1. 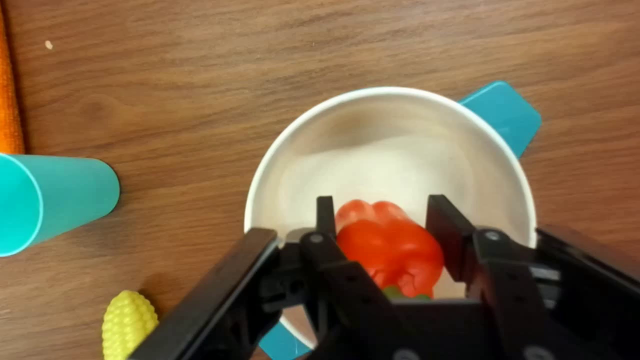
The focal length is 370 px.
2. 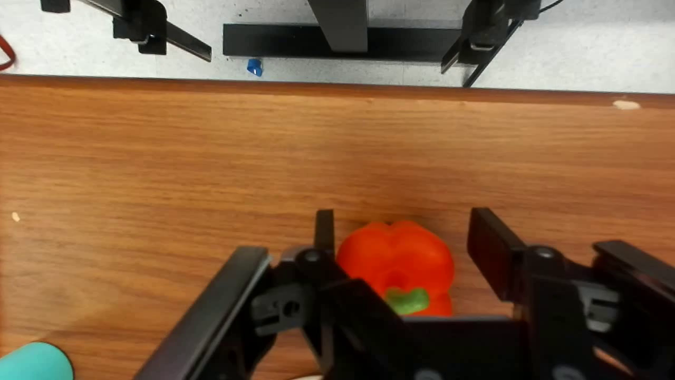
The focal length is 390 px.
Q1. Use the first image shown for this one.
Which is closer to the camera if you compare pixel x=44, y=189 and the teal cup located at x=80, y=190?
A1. pixel x=44, y=189

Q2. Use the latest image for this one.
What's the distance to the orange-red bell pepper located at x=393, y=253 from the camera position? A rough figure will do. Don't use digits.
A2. six inches

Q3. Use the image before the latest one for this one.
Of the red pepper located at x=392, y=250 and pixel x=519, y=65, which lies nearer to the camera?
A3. the red pepper located at x=392, y=250

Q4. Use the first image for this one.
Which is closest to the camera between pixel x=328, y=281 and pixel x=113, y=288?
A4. pixel x=328, y=281

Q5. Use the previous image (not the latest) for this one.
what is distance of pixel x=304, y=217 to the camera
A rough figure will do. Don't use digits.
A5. nine inches

